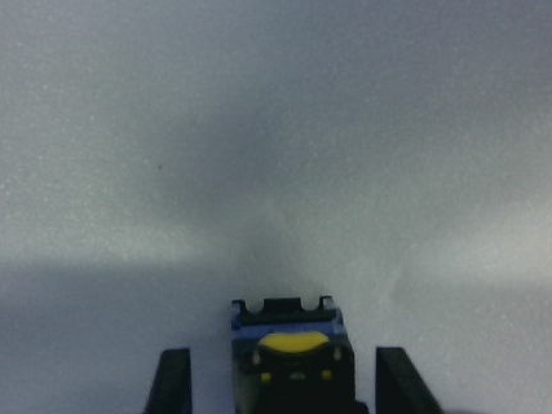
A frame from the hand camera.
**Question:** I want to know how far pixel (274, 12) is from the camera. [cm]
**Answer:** 16.5 cm

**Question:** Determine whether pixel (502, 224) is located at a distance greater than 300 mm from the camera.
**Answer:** no

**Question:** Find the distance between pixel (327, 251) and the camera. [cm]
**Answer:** 17.8 cm

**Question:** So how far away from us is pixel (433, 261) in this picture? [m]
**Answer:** 0.181 m

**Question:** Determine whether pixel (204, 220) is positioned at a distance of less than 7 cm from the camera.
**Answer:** no

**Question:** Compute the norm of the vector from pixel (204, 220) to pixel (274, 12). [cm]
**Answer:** 6.2 cm

